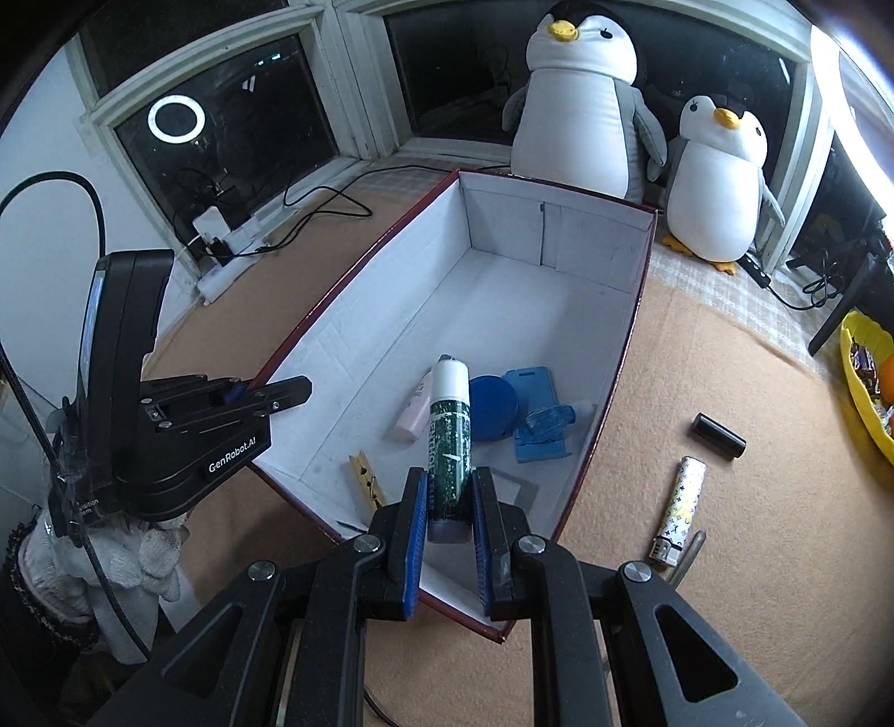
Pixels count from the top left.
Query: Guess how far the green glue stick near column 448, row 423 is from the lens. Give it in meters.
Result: 0.127 meters
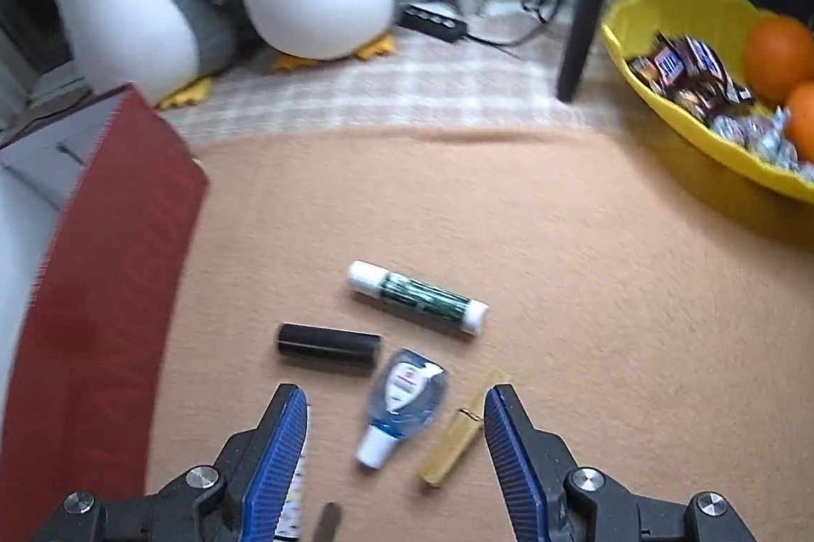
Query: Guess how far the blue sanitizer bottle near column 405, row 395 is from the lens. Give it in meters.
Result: 0.188 meters
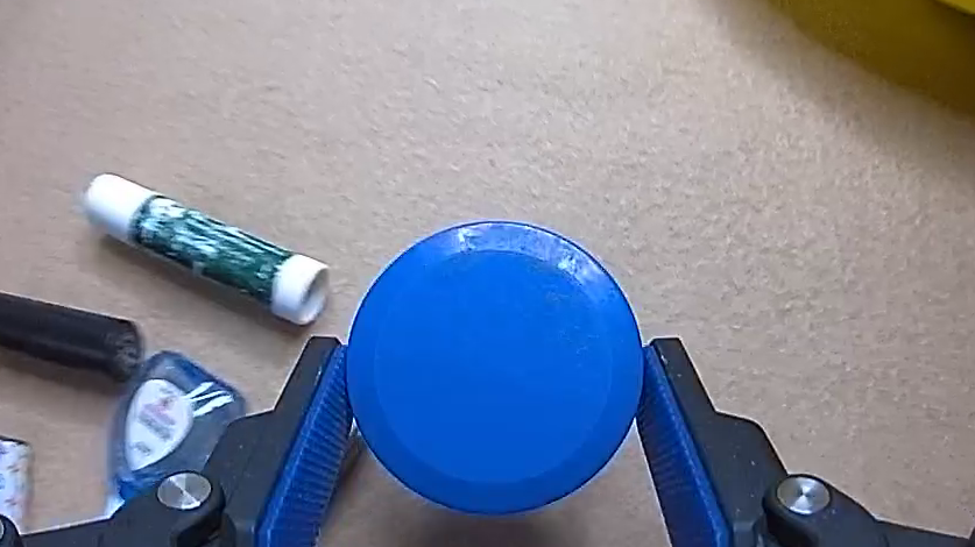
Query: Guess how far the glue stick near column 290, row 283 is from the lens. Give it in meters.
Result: 0.159 meters
